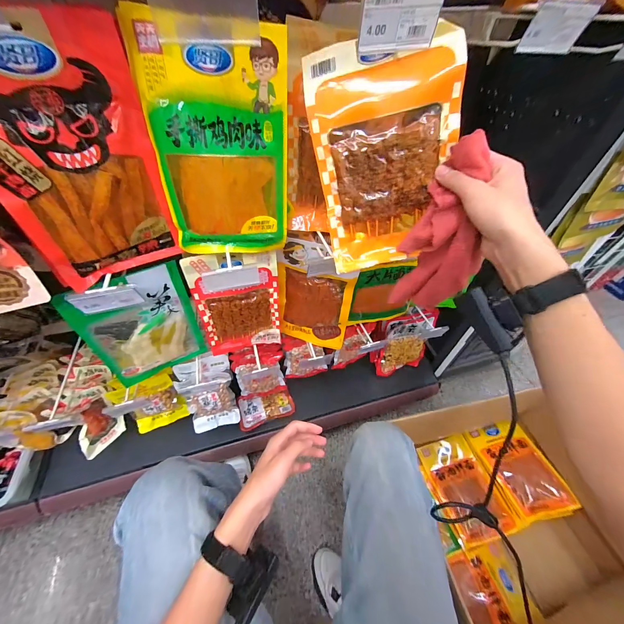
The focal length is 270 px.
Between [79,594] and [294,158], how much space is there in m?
1.15

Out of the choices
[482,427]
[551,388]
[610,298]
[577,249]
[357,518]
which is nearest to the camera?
[551,388]

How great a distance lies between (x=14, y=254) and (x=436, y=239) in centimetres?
48.7

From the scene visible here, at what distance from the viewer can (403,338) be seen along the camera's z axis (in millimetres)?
858

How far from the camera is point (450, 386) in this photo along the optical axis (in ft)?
3.50

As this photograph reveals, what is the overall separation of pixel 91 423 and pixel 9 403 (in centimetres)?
17.1

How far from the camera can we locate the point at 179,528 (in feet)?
1.13

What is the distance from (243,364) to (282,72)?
0.59 metres

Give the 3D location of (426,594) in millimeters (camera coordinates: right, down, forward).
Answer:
(157, 386, 368)

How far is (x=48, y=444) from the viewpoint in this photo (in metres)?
0.66

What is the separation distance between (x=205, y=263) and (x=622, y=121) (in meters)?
0.70

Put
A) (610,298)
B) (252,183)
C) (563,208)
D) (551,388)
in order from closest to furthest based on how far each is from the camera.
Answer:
1. (551,388)
2. (252,183)
3. (563,208)
4. (610,298)

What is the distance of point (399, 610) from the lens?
366 millimetres

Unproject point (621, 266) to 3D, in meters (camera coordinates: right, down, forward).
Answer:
(1.549, -0.228, 1.348)

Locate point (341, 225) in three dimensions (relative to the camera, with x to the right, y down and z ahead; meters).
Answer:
(0.040, -0.115, 0.361)

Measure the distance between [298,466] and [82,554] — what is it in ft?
2.58

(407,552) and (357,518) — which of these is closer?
(407,552)

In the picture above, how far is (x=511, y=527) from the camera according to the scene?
0.76 meters

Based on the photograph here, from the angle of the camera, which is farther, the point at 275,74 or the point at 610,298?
the point at 610,298

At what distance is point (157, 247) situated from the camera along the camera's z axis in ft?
1.37

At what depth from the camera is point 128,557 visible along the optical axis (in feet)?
1.08

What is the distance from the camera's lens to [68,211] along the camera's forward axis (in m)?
0.32
